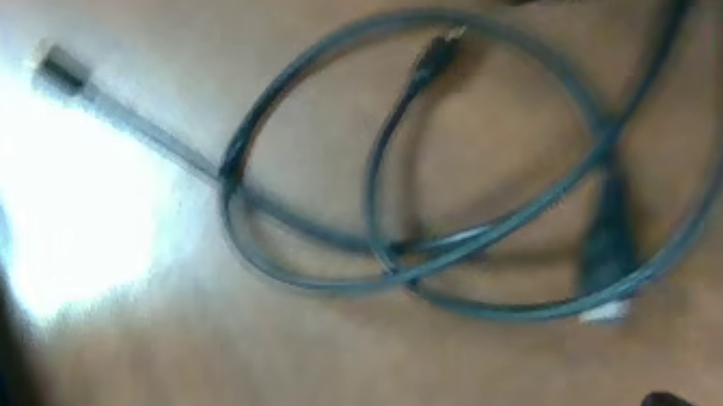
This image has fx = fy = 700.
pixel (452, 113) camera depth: 0.304 m
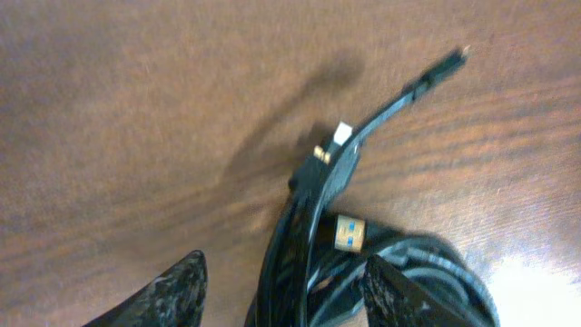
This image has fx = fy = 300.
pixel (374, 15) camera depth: 0.184 m
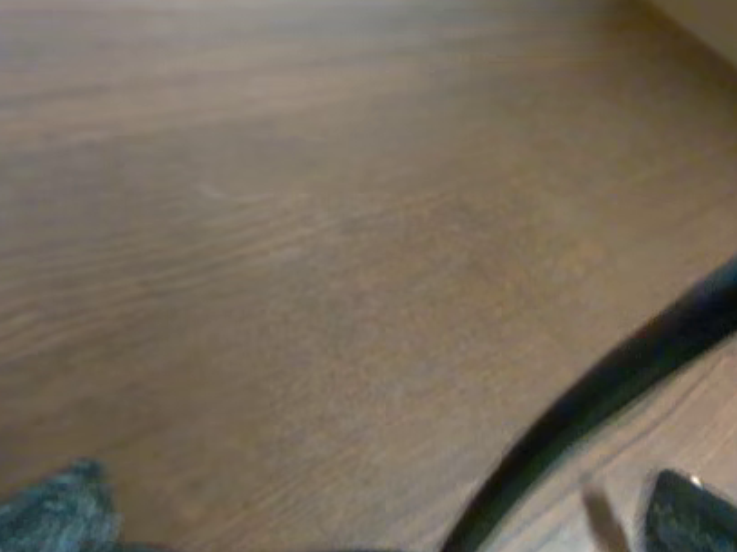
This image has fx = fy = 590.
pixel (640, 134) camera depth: 0.505 m
